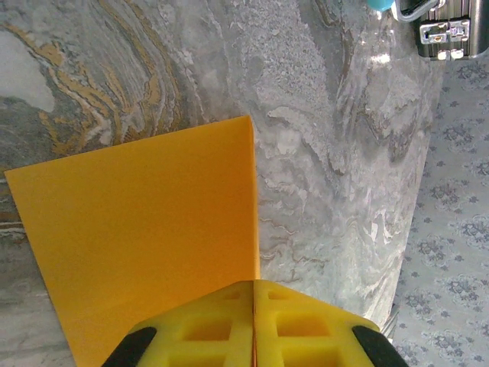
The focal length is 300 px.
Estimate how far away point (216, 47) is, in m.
0.121
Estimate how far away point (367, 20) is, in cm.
22.6
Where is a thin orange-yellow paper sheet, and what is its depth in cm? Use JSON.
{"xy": [140, 227], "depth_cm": 10.5}
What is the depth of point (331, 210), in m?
0.245
